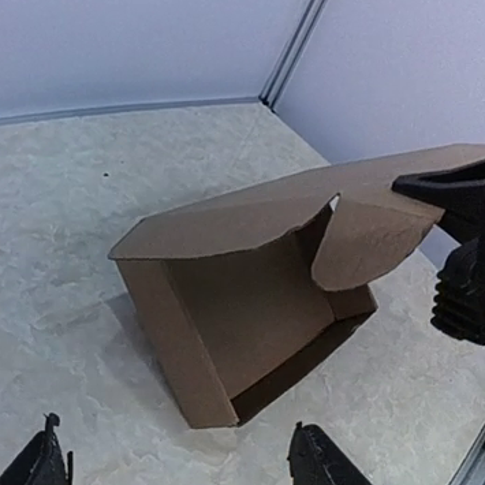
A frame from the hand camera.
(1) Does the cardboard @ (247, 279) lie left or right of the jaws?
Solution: right
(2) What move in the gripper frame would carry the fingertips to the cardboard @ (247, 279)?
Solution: right by 8.0 cm, down by 19.9 cm and forward by 35.9 cm
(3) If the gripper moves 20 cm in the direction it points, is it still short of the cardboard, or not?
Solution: yes
